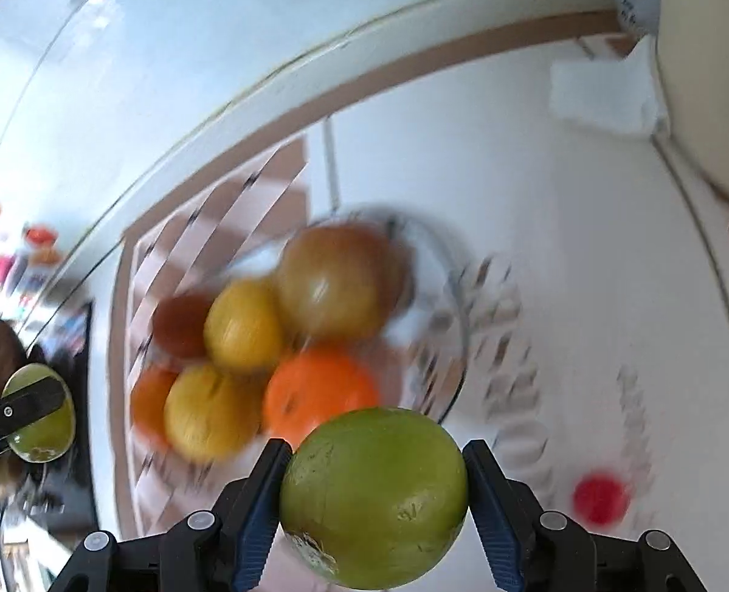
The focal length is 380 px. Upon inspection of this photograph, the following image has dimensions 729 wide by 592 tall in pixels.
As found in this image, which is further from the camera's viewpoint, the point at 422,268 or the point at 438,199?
the point at 438,199

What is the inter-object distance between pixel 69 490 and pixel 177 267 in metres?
0.426

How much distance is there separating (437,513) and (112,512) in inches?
18.07

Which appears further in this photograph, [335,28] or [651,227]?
[335,28]

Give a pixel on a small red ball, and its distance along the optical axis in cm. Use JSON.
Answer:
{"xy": [599, 499], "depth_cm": 12.4}

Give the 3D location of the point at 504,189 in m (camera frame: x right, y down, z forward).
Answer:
(0.084, -0.067, 0.212)

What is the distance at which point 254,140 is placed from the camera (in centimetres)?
34.4

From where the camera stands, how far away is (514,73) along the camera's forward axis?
0.764 feet

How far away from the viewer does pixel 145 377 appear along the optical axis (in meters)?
0.243

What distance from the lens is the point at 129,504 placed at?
309mm

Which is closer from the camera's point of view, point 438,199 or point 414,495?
point 414,495

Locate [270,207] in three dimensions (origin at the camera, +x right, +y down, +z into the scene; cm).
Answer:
(-7.8, -7.5, 30.3)

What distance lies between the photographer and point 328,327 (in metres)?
0.177

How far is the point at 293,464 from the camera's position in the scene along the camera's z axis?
89mm

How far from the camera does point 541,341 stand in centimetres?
17.9

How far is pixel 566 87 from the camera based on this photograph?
0.200 metres

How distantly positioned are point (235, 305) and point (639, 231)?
23.1cm

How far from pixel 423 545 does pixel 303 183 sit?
0.272 meters
